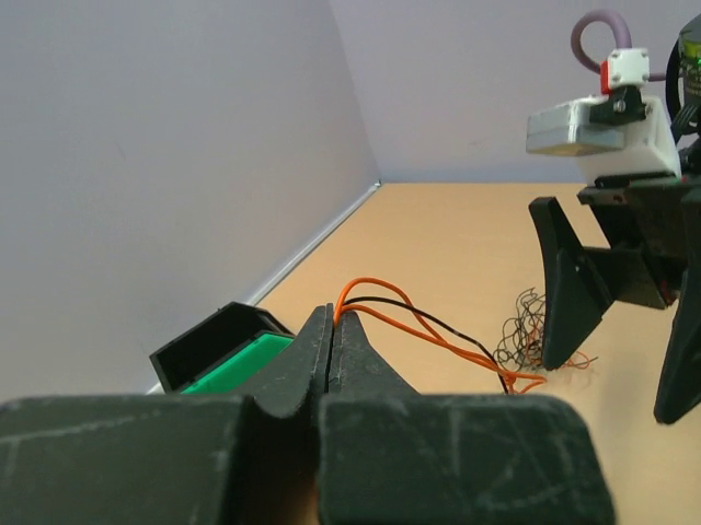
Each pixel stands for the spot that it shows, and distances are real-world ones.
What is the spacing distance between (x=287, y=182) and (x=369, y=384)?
31.17 inches

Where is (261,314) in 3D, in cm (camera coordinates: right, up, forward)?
(-14.3, -7.1, 66.4)

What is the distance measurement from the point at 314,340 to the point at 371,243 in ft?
2.358

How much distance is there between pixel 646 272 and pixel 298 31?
76.1cm

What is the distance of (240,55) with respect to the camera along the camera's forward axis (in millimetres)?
717

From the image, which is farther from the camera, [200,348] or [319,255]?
[319,255]

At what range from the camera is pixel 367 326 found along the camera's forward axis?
0.632m

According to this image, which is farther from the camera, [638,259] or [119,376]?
[119,376]

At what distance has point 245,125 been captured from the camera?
29.33 inches

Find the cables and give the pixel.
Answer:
[436, 333]

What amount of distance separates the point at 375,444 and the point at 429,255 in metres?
0.714

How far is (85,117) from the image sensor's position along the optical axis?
54.9 cm

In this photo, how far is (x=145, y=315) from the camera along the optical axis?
0.648 meters

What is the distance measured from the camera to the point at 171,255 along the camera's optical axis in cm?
66.8

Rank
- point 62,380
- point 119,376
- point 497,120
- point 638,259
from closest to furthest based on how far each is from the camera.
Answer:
point 638,259, point 62,380, point 119,376, point 497,120

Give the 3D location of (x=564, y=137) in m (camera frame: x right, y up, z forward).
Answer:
(0.115, 0.072, 0.232)

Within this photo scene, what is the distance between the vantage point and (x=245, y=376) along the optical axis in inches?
21.59

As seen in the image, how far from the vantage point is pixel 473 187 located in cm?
88.4
